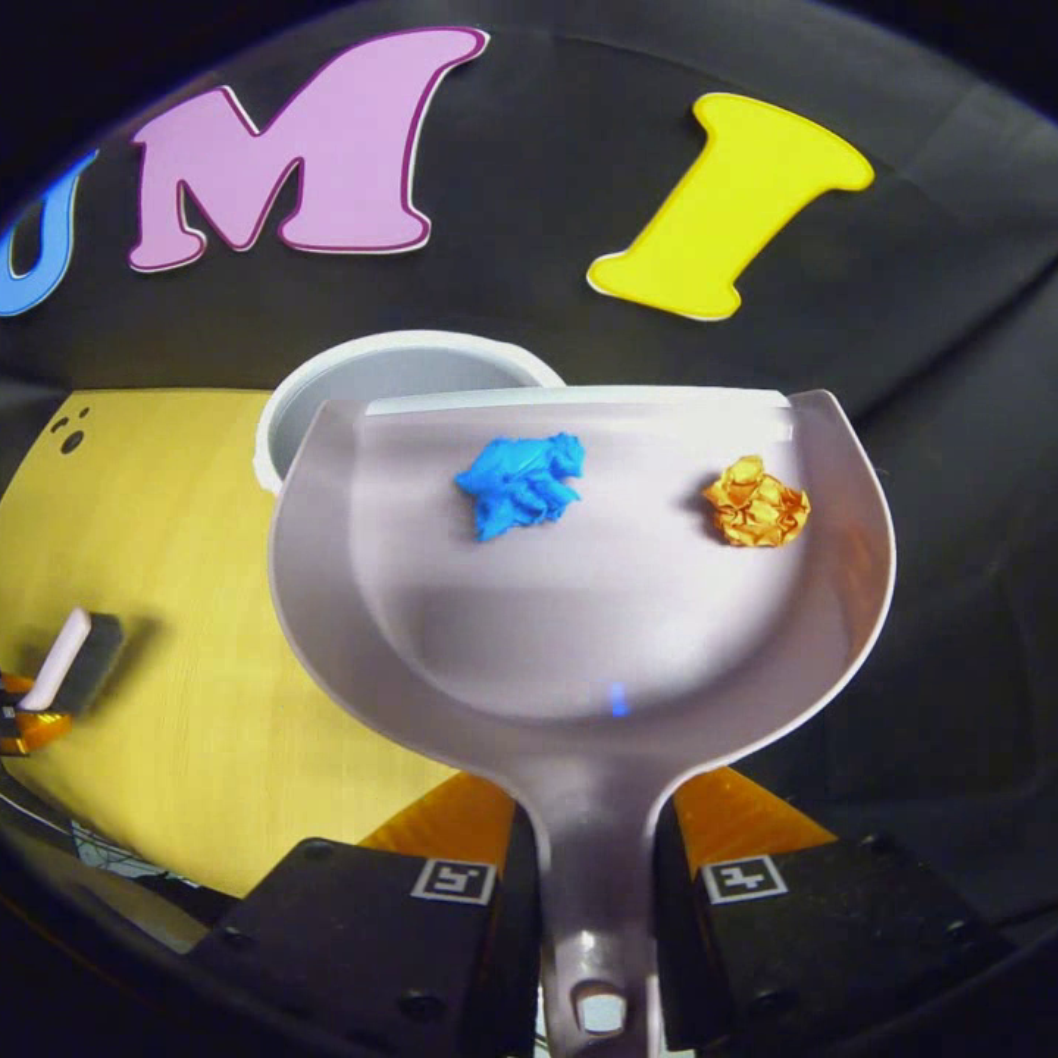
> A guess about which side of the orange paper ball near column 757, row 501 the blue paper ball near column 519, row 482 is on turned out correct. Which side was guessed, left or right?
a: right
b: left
b: left
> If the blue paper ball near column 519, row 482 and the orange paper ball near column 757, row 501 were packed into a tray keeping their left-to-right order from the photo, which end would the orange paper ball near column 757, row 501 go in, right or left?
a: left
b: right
b: right
